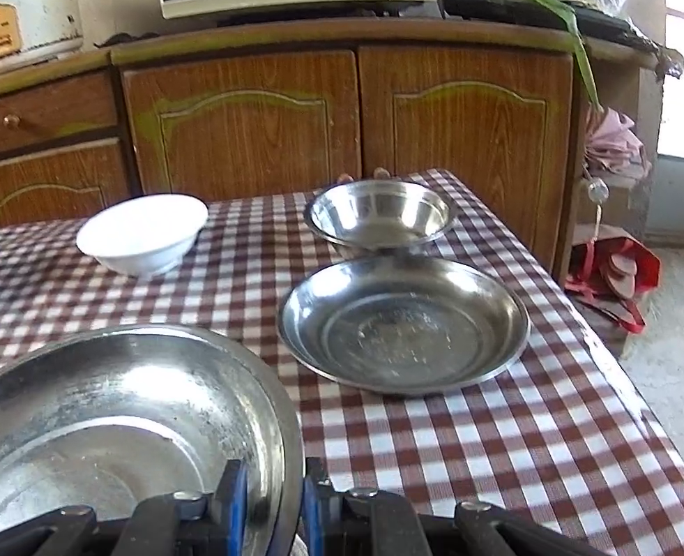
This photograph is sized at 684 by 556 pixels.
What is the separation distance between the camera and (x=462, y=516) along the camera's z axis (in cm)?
8.3

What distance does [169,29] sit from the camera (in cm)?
112.6

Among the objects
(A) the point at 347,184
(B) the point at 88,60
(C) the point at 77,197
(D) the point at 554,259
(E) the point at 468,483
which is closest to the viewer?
(E) the point at 468,483

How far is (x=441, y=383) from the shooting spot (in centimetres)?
38.5

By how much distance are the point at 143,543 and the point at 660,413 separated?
116.0 centimetres

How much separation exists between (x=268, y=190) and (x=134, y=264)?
0.374 m

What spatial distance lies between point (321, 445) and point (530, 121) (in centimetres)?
70.1

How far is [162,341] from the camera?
0.629 ft

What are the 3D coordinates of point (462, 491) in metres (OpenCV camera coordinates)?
(0.079, 0.130, 0.301)

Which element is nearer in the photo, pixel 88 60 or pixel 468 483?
pixel 468 483

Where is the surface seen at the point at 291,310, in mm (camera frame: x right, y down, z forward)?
(-44, 28, 451)

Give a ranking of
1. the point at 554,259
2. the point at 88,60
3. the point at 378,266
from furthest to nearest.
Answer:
the point at 554,259, the point at 88,60, the point at 378,266

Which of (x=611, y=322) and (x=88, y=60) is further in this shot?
(x=611, y=322)

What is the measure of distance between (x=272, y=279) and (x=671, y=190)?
1.697 meters

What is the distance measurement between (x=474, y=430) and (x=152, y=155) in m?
0.692

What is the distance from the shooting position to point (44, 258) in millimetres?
605

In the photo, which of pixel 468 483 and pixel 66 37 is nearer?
pixel 468 483

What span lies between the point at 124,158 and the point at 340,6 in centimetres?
45.6

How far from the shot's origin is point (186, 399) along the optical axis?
18.4 cm

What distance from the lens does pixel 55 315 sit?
0.488 m

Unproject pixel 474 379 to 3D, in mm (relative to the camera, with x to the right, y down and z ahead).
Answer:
(97, 70, 362)

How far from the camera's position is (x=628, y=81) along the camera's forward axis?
45.46 inches

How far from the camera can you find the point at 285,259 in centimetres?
57.7
